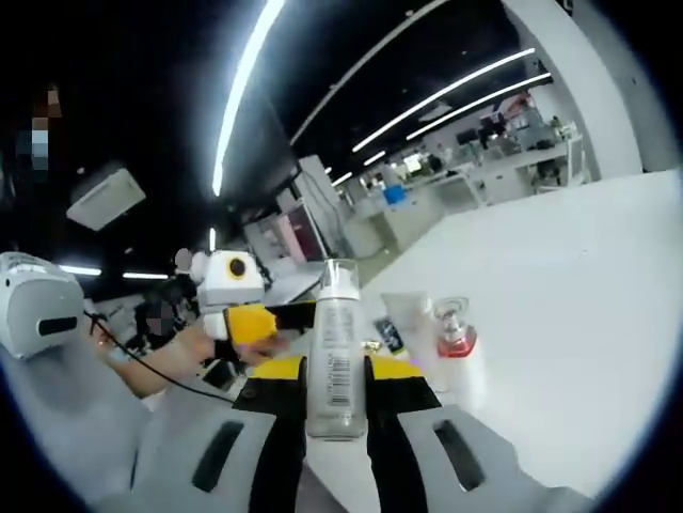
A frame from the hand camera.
From this vantage point, how far off is the surface at (304, 241)? Report lengths in meters.
0.83 metres.

Estimate how far from the lens the surface at (209, 114) is. Report lengths in meters.
1.89 metres.

is the surface at (287, 75) further away than 0.9 metres from cam
Yes.

Which has the larger distance to the camera, the surface at (201, 142) or the surface at (171, 141)?
The surface at (201, 142).

What depth does the camera see the surface at (380, 242) at? Report lengths in meters.
3.87 metres.

What is the Euclidean distance between the surface at (380, 242) and the surface at (209, 114)? Report lengths in meters.
3.25 metres.

At what distance from the camera does the surface at (426, 167) appear? Report lengths in meters.
4.72 metres.

What's the distance between the surface at (287, 75) and the surface at (201, 142)? Report lengths in meters.
1.38 metres.

